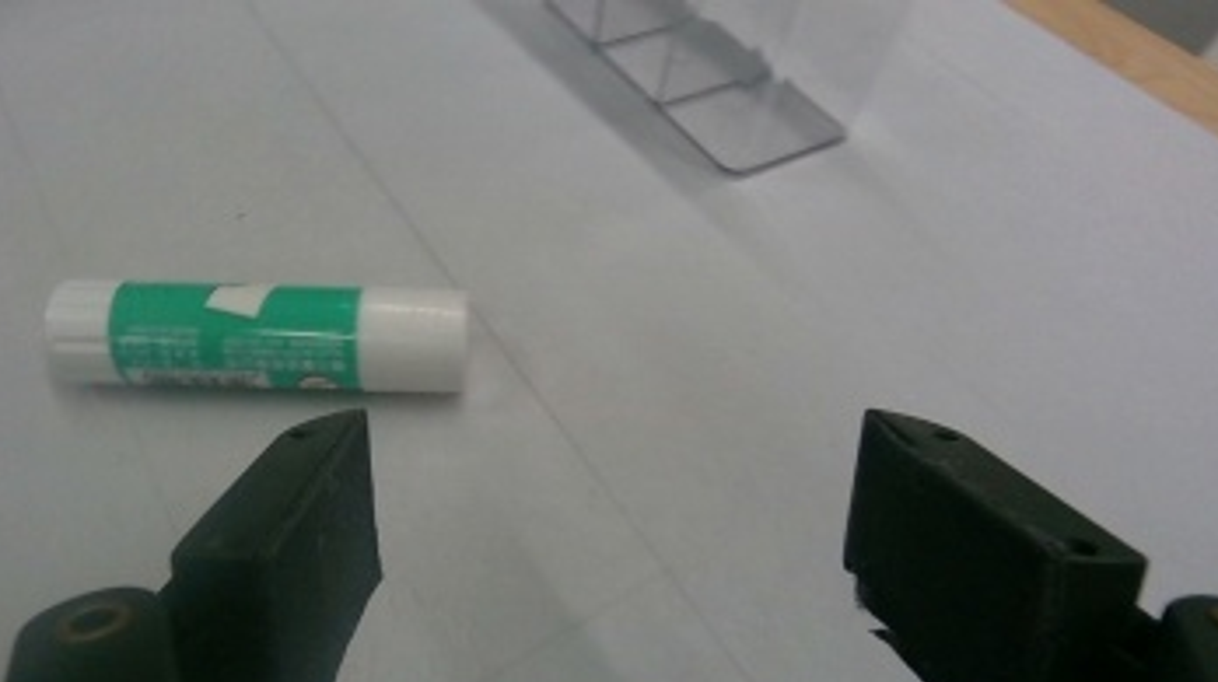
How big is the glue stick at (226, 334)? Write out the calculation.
True size ≈ 9.5 cm
Edges: (46, 330), (462, 341)
Size in pixels = √((462 − 46)² + (341 − 330)²) = 416 px
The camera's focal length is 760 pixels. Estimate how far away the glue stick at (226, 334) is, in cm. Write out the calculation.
Distance = focal length × true size ÷ size in pixels = 760 × 9.5 ÷ 416 = 17.4 cm
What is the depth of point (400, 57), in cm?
27.8
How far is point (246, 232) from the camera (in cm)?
22.5
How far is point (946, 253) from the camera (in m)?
0.244
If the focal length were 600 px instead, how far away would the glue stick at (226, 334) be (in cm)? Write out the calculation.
Distance = focal length × true size ÷ size in pixels = 600 × 9.5 ÷ 416 = 13.7 cm
